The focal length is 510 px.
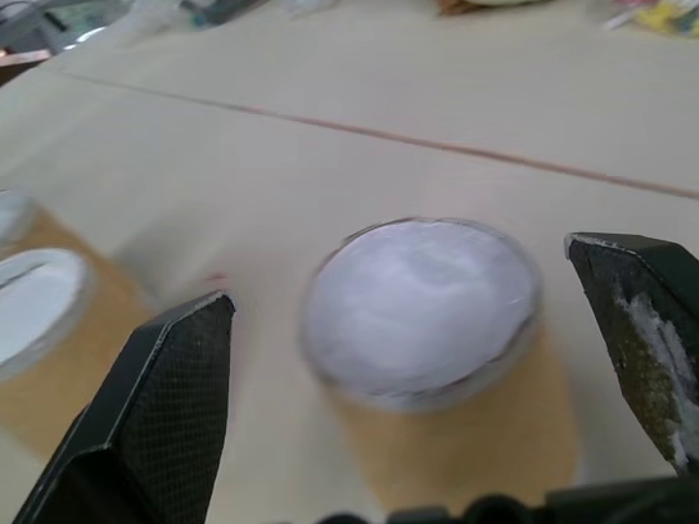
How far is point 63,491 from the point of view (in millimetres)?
57

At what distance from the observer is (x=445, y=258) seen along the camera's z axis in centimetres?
11.4

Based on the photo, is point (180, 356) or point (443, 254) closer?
point (180, 356)

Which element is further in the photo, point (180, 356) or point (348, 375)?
point (348, 375)

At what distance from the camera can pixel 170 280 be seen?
0.798ft

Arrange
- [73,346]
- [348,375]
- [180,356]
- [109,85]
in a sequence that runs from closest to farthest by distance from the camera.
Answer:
1. [180,356]
2. [348,375]
3. [73,346]
4. [109,85]

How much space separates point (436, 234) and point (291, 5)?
45.2 cm

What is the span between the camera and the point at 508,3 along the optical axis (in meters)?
0.365

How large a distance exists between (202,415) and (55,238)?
0.522 feet

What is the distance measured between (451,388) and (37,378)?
12.3cm

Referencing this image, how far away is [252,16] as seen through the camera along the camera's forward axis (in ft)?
1.678

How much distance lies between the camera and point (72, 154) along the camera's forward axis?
382 mm

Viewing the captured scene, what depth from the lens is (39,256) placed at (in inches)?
6.53

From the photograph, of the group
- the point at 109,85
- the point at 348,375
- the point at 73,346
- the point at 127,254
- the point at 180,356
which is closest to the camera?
the point at 180,356

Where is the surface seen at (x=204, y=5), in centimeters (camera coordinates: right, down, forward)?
(-15.6, -27.8, 54.2)

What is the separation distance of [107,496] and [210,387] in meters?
0.027

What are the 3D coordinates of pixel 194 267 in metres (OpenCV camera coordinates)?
(-0.075, 0.003, 0.247)

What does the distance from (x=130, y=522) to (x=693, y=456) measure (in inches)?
2.87

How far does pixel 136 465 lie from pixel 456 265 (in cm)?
7.4

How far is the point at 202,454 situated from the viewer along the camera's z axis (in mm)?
79

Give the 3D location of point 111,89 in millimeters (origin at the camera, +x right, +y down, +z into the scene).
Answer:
(-221, -160, 465)

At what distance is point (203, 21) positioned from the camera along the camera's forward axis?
1.773 feet

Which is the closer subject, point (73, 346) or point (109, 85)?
point (73, 346)
